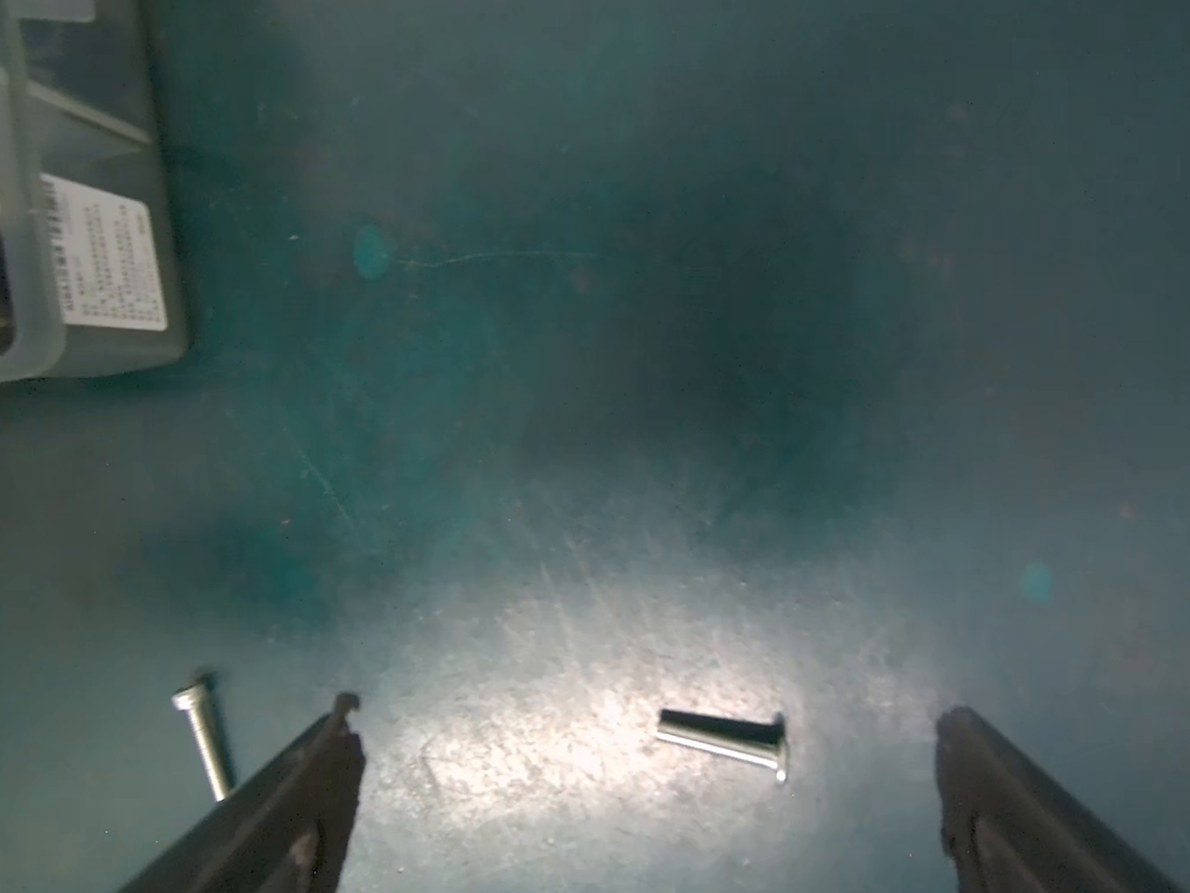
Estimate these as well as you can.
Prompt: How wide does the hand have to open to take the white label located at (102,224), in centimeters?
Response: 3

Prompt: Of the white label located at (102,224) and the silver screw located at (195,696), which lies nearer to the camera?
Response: white label

